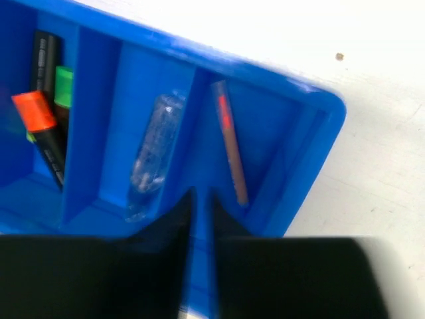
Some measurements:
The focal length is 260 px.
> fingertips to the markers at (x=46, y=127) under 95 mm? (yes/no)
no
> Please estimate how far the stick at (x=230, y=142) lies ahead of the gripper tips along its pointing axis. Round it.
8 cm
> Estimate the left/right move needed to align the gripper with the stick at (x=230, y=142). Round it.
right 2 cm
